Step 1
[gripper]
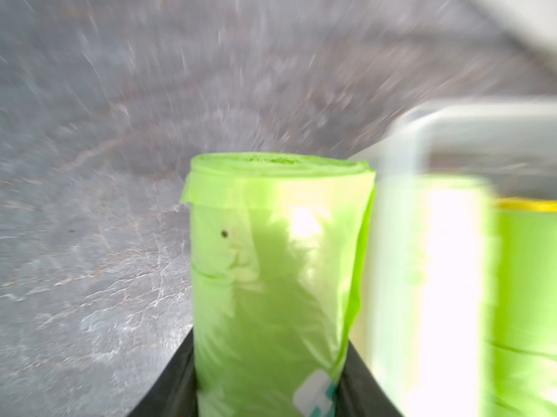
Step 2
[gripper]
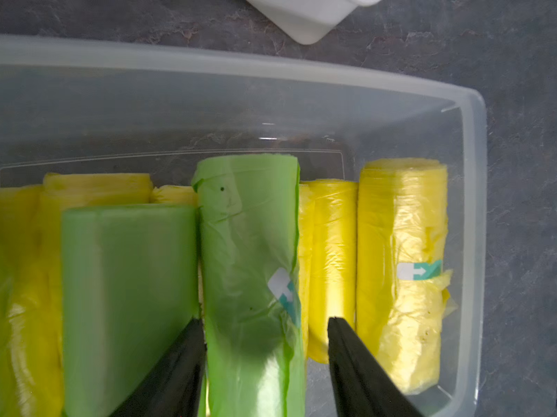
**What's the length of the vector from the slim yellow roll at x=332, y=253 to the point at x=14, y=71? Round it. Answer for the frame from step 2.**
My estimate is 0.17 m.

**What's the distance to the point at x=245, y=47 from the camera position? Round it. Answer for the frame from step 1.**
The depth is 0.18 m.

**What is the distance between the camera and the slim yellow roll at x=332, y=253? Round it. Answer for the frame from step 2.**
Somewhere near 0.17 m.

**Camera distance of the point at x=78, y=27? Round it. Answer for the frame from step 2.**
About 0.13 m from the camera.

